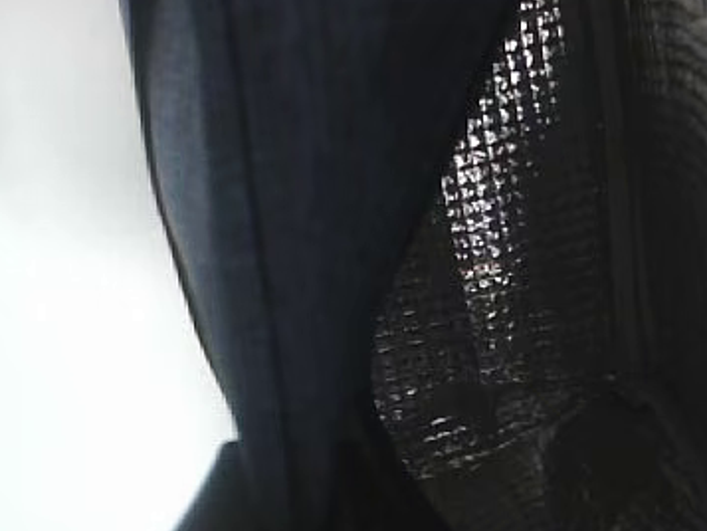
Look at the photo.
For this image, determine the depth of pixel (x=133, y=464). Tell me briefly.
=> Estimated at 31.7cm.
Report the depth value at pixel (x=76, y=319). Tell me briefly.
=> Maybe 30.2cm.
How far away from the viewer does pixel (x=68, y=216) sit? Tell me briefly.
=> About 29.2cm from the camera.
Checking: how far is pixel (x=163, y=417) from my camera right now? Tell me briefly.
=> Roughly 31.4cm from the viewpoint.
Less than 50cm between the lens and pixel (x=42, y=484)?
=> Yes.
